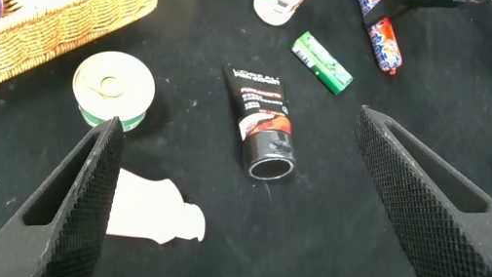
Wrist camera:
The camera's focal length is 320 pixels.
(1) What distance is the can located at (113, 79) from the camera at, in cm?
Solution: 26.7 cm
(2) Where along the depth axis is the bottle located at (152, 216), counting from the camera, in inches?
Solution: 9.6 in
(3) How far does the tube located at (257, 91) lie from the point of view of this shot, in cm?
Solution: 32.1 cm
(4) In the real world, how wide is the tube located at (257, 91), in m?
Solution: 0.048 m
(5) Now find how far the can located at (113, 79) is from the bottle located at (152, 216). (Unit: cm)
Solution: 11.8 cm
